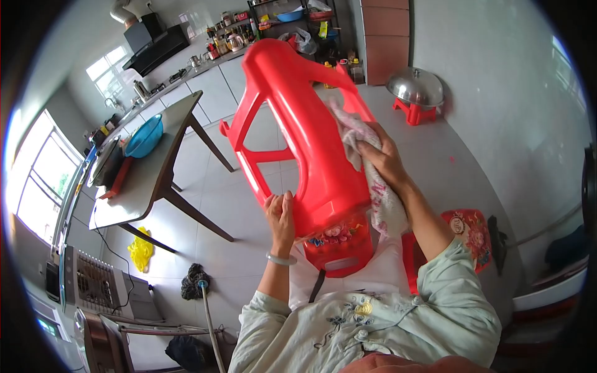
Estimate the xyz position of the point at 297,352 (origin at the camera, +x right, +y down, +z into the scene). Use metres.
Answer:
(-0.009, 0.228, 0.198)

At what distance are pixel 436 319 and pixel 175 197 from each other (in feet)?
3.40

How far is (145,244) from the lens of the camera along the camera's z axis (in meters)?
1.39

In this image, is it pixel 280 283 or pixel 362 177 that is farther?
pixel 280 283

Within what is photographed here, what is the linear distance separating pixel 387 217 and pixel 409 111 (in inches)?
64.60

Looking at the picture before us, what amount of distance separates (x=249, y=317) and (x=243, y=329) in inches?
1.36

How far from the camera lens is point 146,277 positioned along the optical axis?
1254mm

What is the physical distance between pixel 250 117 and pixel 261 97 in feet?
0.21

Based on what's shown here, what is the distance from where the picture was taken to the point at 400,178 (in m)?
0.31

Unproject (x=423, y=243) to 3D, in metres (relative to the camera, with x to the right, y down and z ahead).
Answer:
(0.248, 0.110, 0.335)

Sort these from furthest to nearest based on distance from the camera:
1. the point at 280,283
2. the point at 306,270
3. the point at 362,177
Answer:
the point at 306,270, the point at 280,283, the point at 362,177

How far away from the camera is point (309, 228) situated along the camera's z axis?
38.8 cm

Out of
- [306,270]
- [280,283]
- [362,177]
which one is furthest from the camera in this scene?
[306,270]

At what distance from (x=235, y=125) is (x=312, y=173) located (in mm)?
260

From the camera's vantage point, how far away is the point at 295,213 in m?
0.39

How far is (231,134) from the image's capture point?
497mm

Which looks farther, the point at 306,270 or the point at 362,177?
the point at 306,270

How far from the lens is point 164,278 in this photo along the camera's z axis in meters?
1.30

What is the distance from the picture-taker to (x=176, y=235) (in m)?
1.62

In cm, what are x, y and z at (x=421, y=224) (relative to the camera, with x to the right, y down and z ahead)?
(22.5, 6.5, 31.7)

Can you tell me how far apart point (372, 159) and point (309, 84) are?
7.94 inches

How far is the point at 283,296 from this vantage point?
392mm
